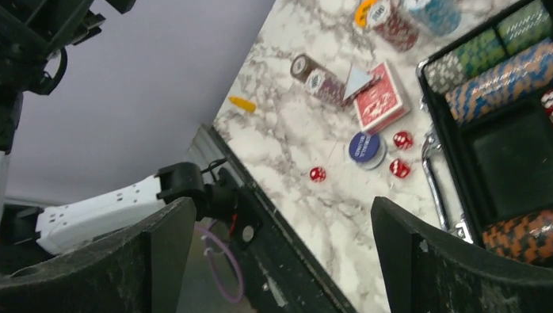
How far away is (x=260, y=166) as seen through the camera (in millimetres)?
648

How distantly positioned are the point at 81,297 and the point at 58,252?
1.944 ft

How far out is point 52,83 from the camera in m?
0.427

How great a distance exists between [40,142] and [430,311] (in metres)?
0.841

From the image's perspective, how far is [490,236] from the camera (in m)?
0.281

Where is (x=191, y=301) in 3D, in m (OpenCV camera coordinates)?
(-0.172, 0.294, 0.703)

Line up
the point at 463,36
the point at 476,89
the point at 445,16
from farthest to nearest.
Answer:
1. the point at 445,16
2. the point at 463,36
3. the point at 476,89

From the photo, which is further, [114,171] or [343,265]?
[114,171]

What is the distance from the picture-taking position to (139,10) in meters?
0.702

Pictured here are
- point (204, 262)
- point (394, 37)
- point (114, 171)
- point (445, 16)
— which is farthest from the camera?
point (114, 171)

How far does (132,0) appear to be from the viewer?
387 millimetres

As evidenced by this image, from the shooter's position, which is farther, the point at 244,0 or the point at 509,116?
the point at 244,0

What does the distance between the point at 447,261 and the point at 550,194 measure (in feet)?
0.962

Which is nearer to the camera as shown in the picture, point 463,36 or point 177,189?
point 463,36

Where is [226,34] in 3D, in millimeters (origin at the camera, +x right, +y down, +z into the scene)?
(-115, -281, 800)

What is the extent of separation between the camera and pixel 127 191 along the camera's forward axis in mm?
577

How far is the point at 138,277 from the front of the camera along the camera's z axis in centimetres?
9.6

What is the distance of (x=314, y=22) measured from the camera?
637 mm

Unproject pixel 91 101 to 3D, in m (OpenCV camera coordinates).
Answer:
(-0.387, -0.115, 0.742)

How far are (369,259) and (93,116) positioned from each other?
0.648 metres

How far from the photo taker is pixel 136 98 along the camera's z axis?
780 mm

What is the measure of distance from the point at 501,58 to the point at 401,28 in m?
0.140

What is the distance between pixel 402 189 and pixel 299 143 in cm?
21.5
